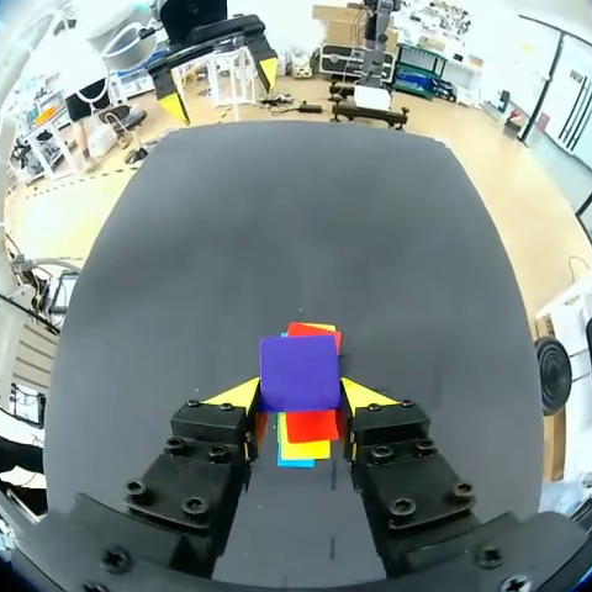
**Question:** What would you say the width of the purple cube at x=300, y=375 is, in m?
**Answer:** 0.029 meters

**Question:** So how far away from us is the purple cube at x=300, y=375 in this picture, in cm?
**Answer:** 9.1 centimeters

